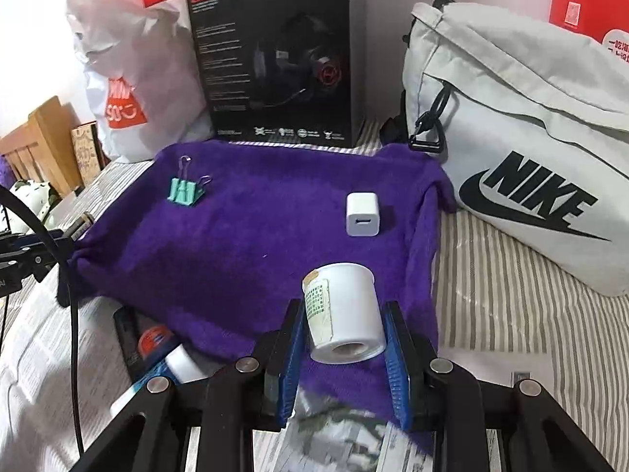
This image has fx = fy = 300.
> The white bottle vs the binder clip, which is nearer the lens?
white bottle
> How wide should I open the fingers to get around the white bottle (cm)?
2.7
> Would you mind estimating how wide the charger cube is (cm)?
2.8
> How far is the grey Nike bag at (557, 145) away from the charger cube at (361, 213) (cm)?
17.2
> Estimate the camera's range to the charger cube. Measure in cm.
24.5
